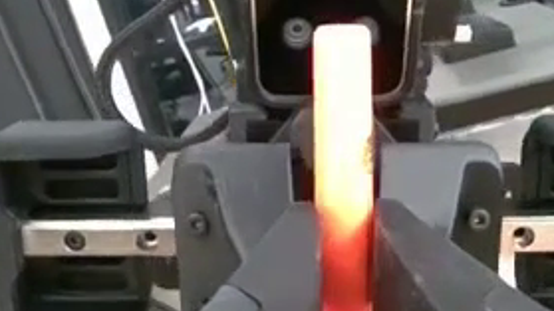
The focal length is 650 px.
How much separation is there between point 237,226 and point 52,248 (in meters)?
0.063

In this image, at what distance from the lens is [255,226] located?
0.152 m

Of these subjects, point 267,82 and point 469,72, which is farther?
point 469,72

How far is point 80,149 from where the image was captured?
0.570 ft

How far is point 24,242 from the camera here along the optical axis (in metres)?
0.185

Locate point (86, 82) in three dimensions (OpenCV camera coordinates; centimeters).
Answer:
(-92.9, -36.2, 314.0)

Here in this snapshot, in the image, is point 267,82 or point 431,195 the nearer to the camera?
point 431,195

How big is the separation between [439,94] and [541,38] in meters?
0.241

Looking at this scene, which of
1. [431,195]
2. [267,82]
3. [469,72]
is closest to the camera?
[431,195]

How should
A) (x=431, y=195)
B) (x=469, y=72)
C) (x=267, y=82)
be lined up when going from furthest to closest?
1. (x=469, y=72)
2. (x=267, y=82)
3. (x=431, y=195)

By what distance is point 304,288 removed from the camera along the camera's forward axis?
0.242 feet

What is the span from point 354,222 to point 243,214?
0.181ft

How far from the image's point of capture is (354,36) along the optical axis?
0.107m

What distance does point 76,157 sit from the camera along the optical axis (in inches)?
6.99

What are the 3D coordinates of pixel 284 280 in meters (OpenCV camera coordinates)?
(0.001, 0.014, 0.076)

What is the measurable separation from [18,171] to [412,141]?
0.364 feet

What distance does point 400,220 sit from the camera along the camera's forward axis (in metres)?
0.096

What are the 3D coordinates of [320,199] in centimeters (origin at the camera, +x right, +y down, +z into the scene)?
(0.7, 0.7, 10.5)

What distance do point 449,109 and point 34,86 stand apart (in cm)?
246.0

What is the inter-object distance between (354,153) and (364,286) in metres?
0.021

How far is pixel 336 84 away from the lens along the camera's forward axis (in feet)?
0.348

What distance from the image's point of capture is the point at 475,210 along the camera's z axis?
14.1 cm

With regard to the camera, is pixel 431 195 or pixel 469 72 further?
pixel 469 72
